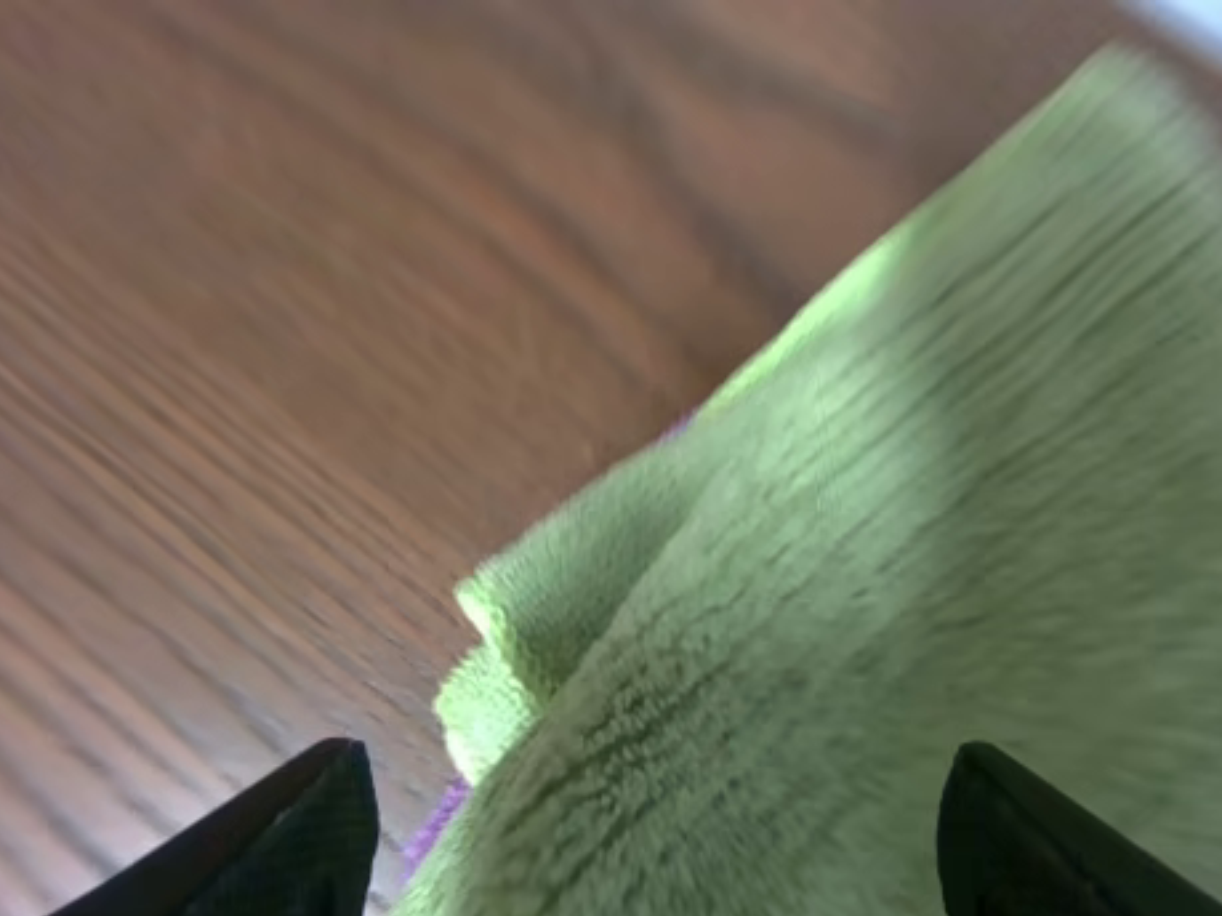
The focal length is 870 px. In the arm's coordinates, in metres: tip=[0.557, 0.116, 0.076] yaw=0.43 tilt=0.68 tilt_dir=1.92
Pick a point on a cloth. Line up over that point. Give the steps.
Cloth: pixel (1050, 520)
Going straight down, the gripper lands at: (621, 745)
Offset right in the picture: about 0.090 m
Offset up in the picture: about 0.045 m
Picture right, in the arm's axes = (cos(yaw), sin(yaw)) = (cos(0.43), sin(0.43)) = (0.909, 0.417)
Picture up, in the arm's axes = (-sin(yaw), cos(yaw)) = (-0.417, 0.909)
Move = offset right * picture right + offset up * picture up = 0.090 * (0.909, 0.417) + 0.045 * (-0.417, 0.909) = (0.063, 0.078) m
Goal = tip + move = (0.557, 0.116) + (0.063, 0.078) = (0.620, 0.194) m
Length of the move = sqrt(0.063^2 + 0.078^2) = 0.100 m
Lined up already (within 0.02 m)? 0.100 >= 0.02, so no
